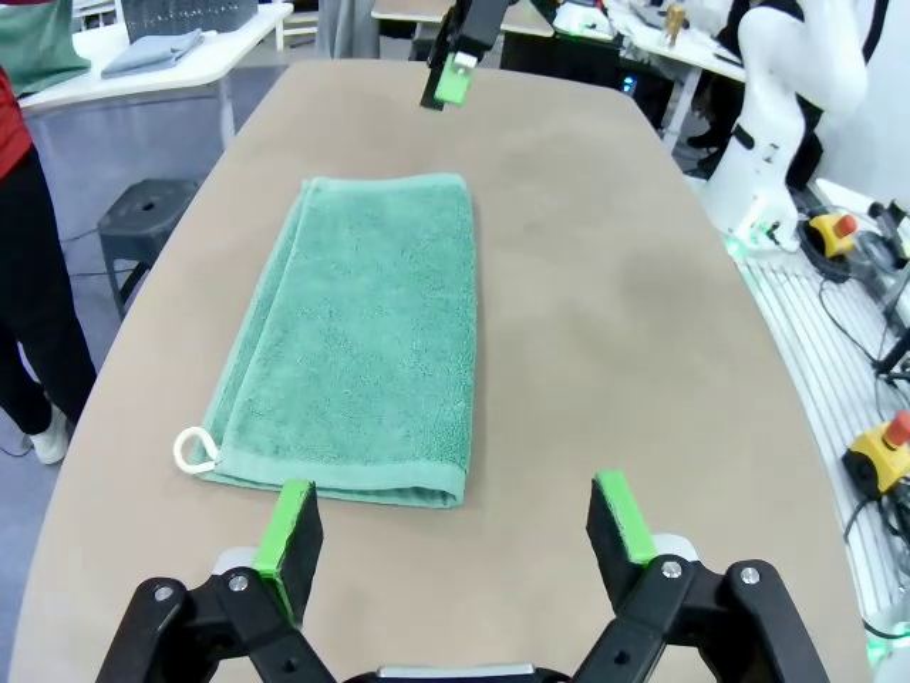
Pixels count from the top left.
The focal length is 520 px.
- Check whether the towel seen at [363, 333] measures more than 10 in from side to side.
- no
